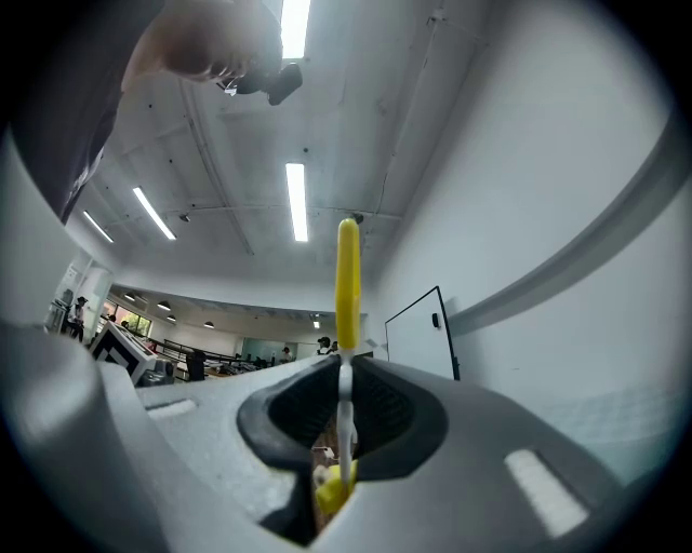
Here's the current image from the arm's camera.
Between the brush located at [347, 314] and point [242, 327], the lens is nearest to the brush located at [347, 314].
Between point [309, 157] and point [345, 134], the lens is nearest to point [345, 134].
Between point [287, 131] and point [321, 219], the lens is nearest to point [287, 131].
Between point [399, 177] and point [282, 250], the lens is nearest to point [399, 177].
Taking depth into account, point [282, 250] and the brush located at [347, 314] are 3.78 metres apart.
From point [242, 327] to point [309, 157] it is 6.73 metres.
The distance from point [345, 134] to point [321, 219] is 1.43 metres.
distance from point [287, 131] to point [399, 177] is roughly 1.54 metres
